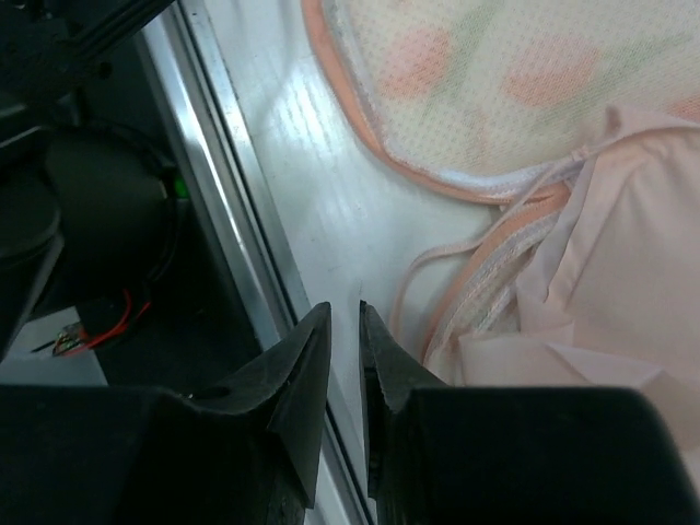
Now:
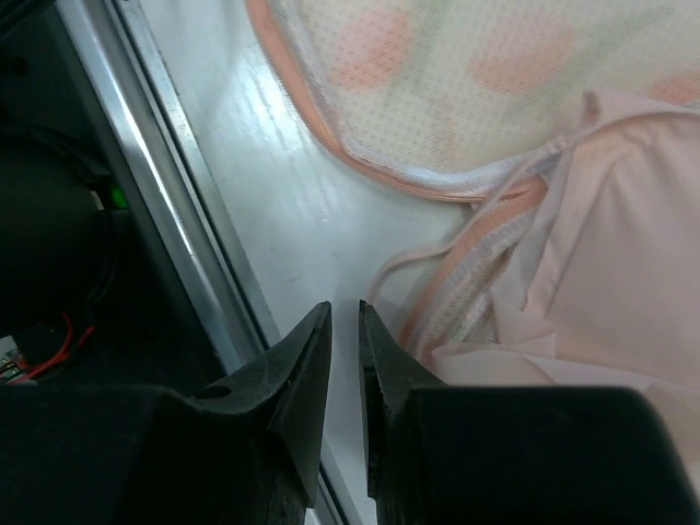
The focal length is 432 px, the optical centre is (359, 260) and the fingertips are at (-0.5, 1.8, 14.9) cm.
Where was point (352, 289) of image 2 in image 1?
[385, 280]
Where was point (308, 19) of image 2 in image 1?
[359, 35]
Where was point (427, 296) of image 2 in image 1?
[455, 288]
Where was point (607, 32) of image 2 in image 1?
[630, 55]
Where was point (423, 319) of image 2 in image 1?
[451, 309]
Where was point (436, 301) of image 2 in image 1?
[464, 292]
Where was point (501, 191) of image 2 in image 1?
[527, 195]
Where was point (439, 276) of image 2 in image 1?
[467, 270]
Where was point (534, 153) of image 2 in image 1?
[559, 161]
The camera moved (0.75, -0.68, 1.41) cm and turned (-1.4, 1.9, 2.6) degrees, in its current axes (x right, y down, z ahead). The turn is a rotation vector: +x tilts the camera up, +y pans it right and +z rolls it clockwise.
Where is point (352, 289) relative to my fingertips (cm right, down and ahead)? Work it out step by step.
Match in image 1: (385, 280)
Lens distortion: small
Without the rotation = (385, 280) rotated by (1.4, -1.9, -2.6) degrees = (371, 269)
Parallax in y = 269 − 289 = -20 px
Pixels from centre = 269 − 260 = 9 px
Depth = (focal length × move down − pixels from centre × move ahead) / parallax = (432 × (-0.68) − 9 × 1.41) / (-20) = (-293.76 − 12.69) / (-20) = -306.45 / (-20) = 15.3 cm
Right of the camera = (x − centre x) × depth / focal length = (352 − 359) × 15.3 / 432 = -0.2 cm
Down from the camera = (y − centre y) × depth / focal length = (289 − 260) × 15.3 / 432 = 1.0 cm
Offset = (right, down, depth) − fingertips = (-0.2, 1.0, 15.3) − (-0.5, 1.8, 14.9) = (0.3, -0.8, 0.4) cm
Between the fingers? maybe
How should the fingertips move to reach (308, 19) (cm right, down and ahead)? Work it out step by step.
Match in image 1: (359, 35)
Lens distortion: small
Without the rotation = (359, 35) rotated by (1.4, -1.9, -2.6) degrees = (334, 22)
Parallax in x = 334 − 308 = 26 px
Pixels from centre = 334 − 359 = -25 px
Depth = (focal length × move right − pixels from centre × move ahead) / parallax = (432 × 0.75 − (-25) × 1.41) / 26 = (324 − (-35.25)) / 26 = 359.25 / 26 = 13.8 cm
Right of the camera = (x − centre x) × depth / focal length = (308 − 359) × 13.8 / 432 = -1.6 cm
Down from the camera = (y − centre y) × depth / focal length = (19 − 260) × 13.8 / 432 = -7.7 cm
Offset = (right, down, depth) − fingertips = (-1.6, -7.7, 13.8) − (-0.5, 1.8, 14.9) = (-1.1, -9.5, -1.1) cm
Between the fingers? no
